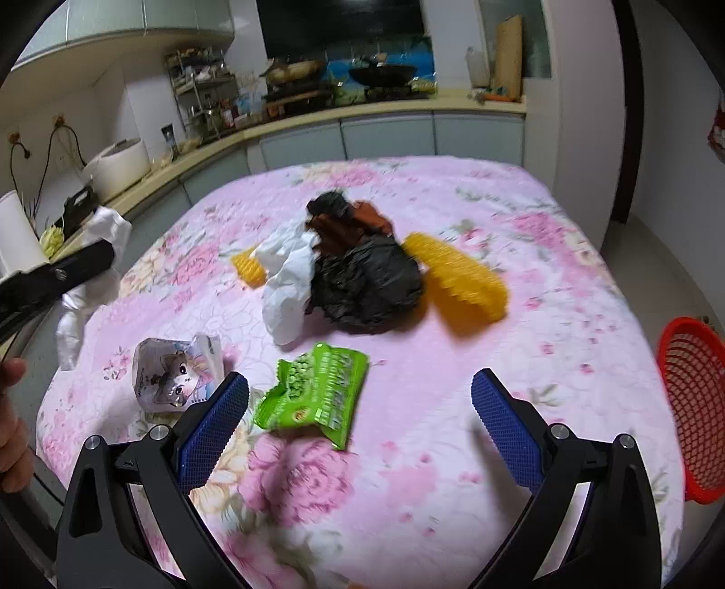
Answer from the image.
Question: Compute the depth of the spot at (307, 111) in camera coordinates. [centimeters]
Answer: It's about 101.5 cm away.

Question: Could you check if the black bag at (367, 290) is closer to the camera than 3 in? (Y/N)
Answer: N

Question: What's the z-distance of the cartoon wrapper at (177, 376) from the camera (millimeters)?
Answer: 154 mm or so.

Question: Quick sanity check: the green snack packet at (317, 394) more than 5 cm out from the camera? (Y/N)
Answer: Y

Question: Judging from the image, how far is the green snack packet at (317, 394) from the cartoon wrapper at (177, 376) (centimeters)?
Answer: Close to 10.4 cm.

